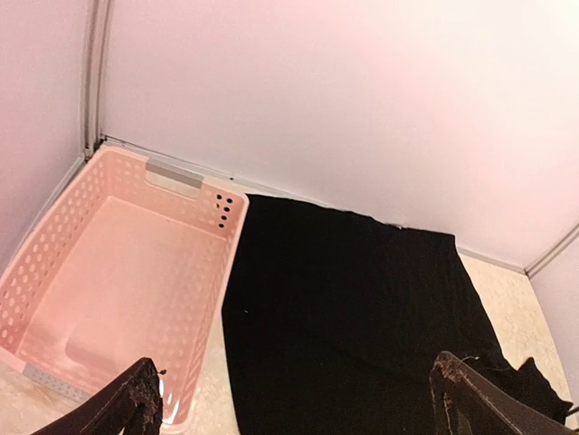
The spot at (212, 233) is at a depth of 44 centimetres.
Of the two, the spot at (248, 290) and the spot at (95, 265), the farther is the spot at (248, 290).
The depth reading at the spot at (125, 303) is 33 centimetres.
